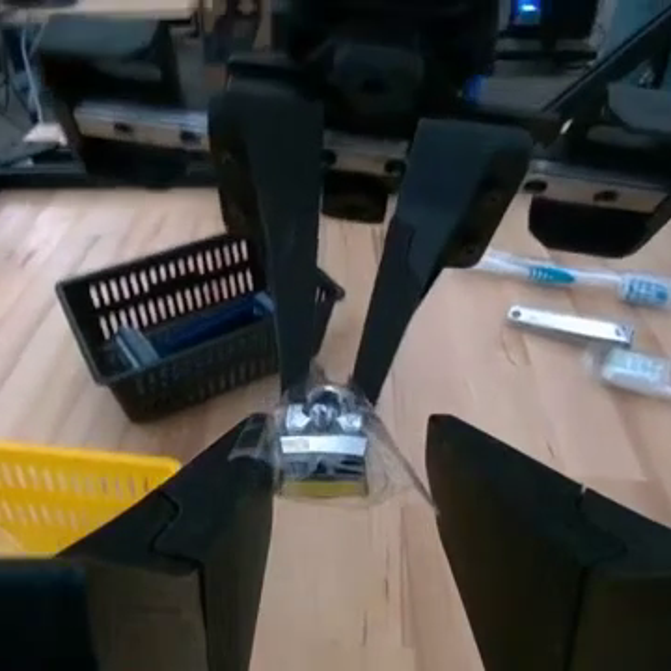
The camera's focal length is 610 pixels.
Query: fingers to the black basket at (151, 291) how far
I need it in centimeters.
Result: The black basket at (151, 291) lies roughly 33.3 centimetres from the fingertips.
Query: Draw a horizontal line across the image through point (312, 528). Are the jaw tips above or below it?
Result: In the image, the jaw tips are above point (312, 528).
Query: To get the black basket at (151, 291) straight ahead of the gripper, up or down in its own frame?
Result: In the gripper frame, the vertical direction toward the black basket at (151, 291) is down.
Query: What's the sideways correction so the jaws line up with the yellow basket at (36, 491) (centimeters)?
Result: The lateral offset of the yellow basket at (36, 491) from the gripper fingertips is 13.7 centimetres left.
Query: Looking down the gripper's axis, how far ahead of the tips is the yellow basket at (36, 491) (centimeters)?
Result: Looking down the gripper's axis, the fingertips are behind the yellow basket at (36, 491) by 14.9 centimetres.
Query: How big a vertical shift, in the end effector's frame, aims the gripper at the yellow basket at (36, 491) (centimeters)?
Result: The gripper's vertical error to the yellow basket at (36, 491), expressed in its own frame, is 11.0 centimetres down.
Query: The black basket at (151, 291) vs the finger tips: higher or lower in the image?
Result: In the image, the black basket at (151, 291) appears higher than the finger tips.
